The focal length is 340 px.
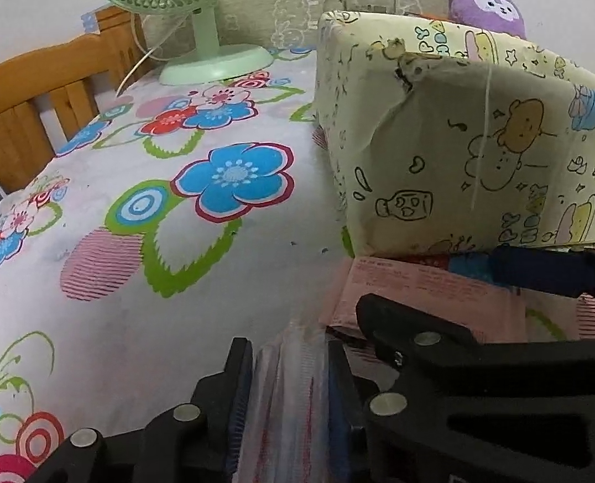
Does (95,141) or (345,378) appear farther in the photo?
(95,141)

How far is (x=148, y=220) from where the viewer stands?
0.642 ft

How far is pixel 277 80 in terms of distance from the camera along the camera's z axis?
15.15 inches

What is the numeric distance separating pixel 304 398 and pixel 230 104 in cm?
30.8

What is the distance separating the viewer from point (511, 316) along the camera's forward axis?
0.127 metres

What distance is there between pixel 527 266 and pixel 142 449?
158 mm

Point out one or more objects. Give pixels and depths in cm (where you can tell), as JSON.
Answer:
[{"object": "pale yellow cartoon-print storage bin", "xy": [473, 135], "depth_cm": 10.3}, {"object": "flowered table cloth", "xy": [125, 274], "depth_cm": 16.4}, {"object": "purple plush toy", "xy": [490, 5], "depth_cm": 38.5}, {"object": "pink packet", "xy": [423, 295], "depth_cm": 13.9}, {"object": "wooden headboard", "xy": [14, 113], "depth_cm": 52.4}, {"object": "clear plastic packet", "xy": [285, 455]}]

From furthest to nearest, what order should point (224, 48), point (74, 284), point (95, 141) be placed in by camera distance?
point (224, 48) → point (95, 141) → point (74, 284)

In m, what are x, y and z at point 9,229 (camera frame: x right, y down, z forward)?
(-0.234, -0.015, 0.203)

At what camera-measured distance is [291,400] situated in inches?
4.13

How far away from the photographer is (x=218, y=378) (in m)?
0.092

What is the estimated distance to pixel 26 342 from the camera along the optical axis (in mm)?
131

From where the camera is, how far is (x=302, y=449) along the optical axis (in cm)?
9.2

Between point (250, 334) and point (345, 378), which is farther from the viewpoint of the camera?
point (250, 334)

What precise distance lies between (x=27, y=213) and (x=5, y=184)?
0.701 m

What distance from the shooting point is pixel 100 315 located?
14.4 centimetres

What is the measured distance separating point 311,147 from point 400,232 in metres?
0.130

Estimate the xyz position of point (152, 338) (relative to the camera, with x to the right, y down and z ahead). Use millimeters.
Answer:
(-63, 42, 135)
